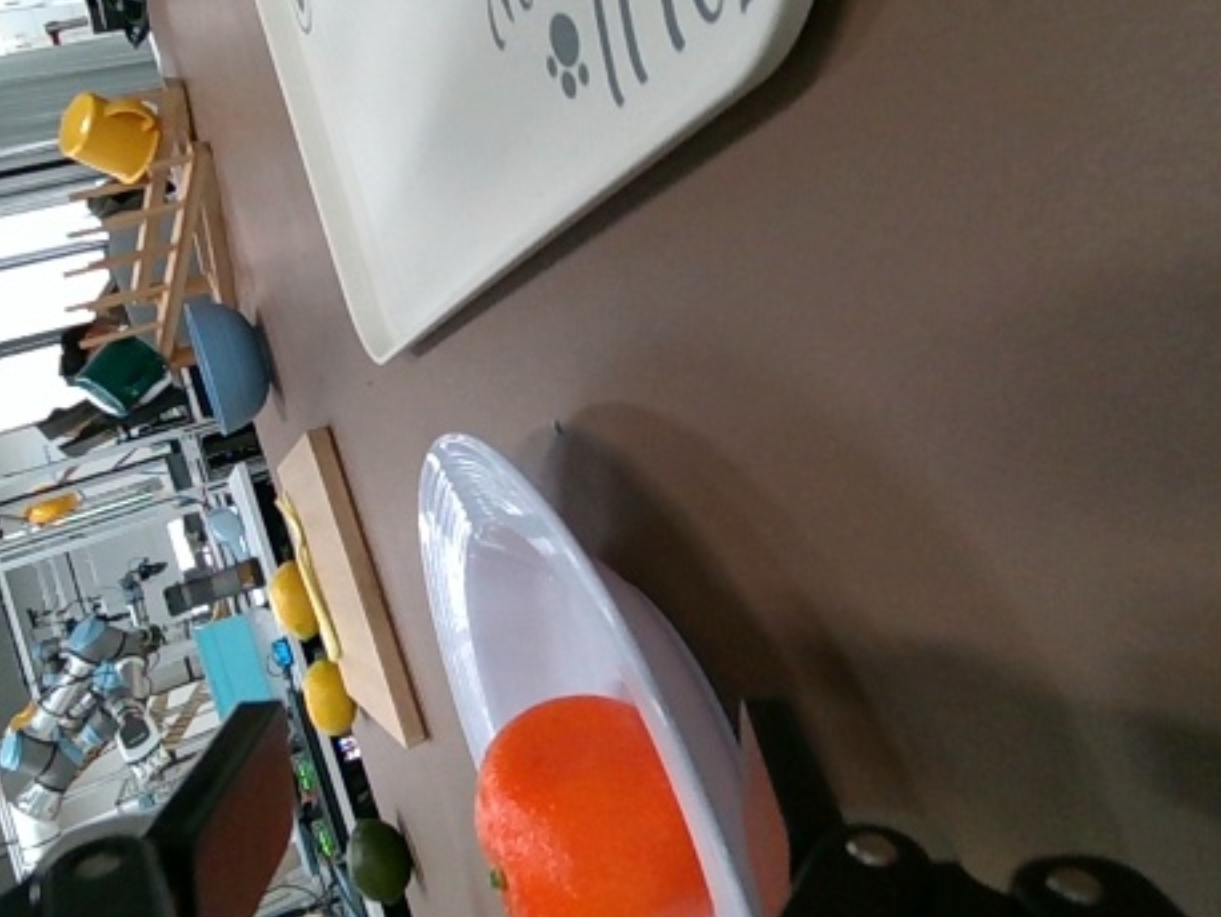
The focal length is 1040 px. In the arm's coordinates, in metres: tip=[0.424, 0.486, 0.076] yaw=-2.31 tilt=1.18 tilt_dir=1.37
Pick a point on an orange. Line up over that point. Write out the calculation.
Orange: at (579, 819)
Going straight down, the gripper lands at: (881, 580)
Error right in the picture ≈ -0.041 m
Error up in the picture ≈ -0.109 m
Picture right, in the arm's axes = (cos(yaw), sin(yaw)) = (cos(-2.31), sin(-2.31)) = (-0.674, -0.739)
Picture up, in the arm's axes = (-sin(yaw), cos(yaw)) = (0.739, -0.674)
Move = error right * picture right + error up * picture up = -0.041 * (-0.674, -0.739) + (-0.109) * (0.739, -0.674) = (-0.053, 0.104) m
New position = tip + move = (0.424, 0.486) + (-0.053, 0.104) = (0.371, 0.590) m
Distance to move = sqrt((-0.053)^2 + 0.104^2) = 0.117 m
Lined up before the move (within 0.02 m)? 0.117 >= 0.02, so no
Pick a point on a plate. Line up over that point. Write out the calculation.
Plate: at (537, 622)
Going straight down, the gripper lands at: (881, 580)
Error right in the picture ≈ -0.123 m
Error up in the picture ≈ -0.128 m
Picture right, in the arm's axes = (cos(yaw), sin(yaw)) = (cos(-2.31), sin(-2.31)) = (-0.674, -0.739)
Picture up, in the arm's axes = (-sin(yaw), cos(yaw)) = (0.739, -0.674)
Move = error right * picture right + error up * picture up = -0.123 * (-0.674, -0.739) + (-0.128) * (0.739, -0.674) = (-0.012, 0.177) m
New position = tip + move = (0.424, 0.486) + (-0.012, 0.177) = (0.412, 0.663) m
Distance to move = sqrt((-0.012)^2 + 0.177^2) = 0.177 m
Lined up before the move (within 0.02 m)? 0.177 >= 0.02, so no
